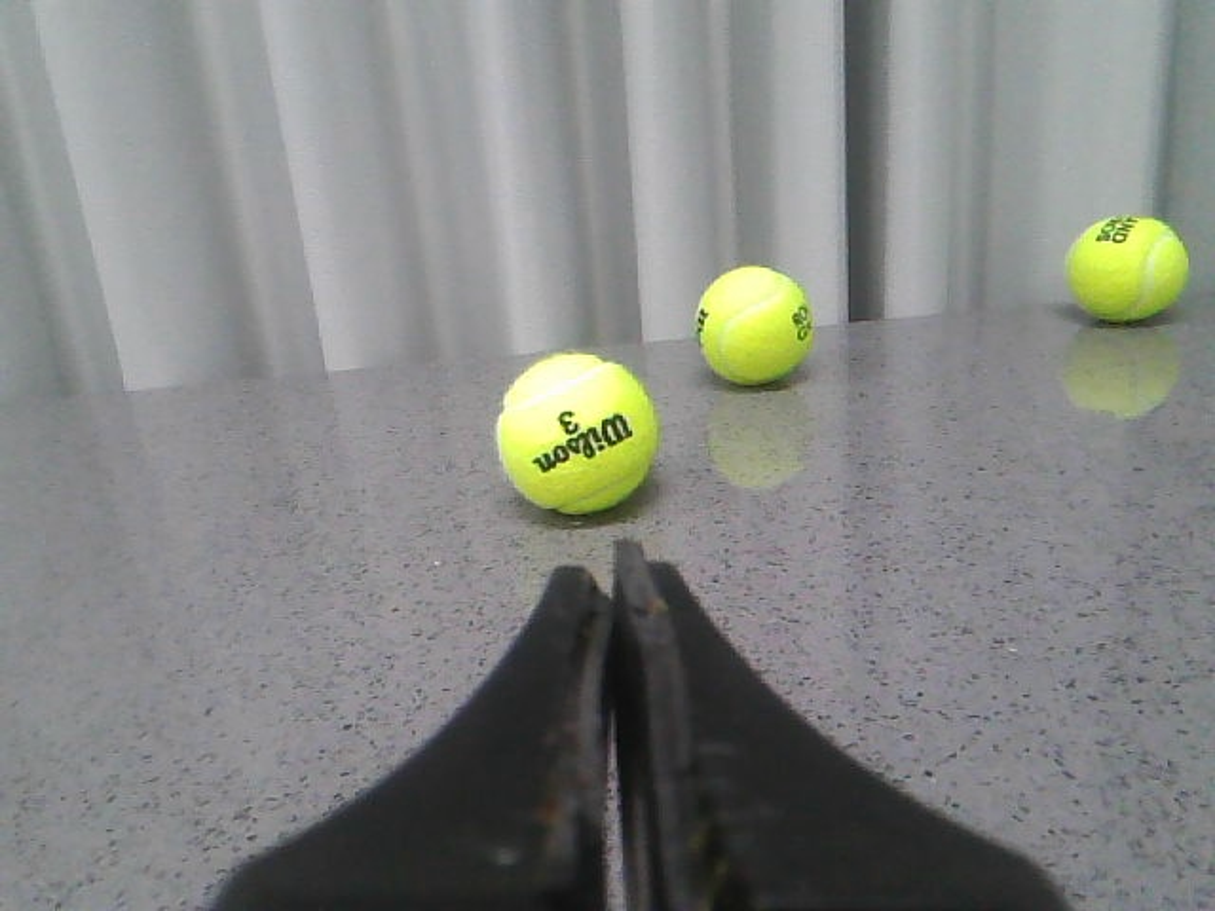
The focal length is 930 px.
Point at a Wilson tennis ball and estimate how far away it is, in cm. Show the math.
Location: (1128, 264)
Opposite edges: (1127, 217), (1127, 321)
Apparent size = 321 - 217 = 104 px
Actual size: about 6.4 cm
Depth = focal length * actual size / apparent size = 930 * 6.4 / 104 = 57.2 cm
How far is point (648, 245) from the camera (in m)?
0.65
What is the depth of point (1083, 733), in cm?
24.2
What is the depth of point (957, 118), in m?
0.64
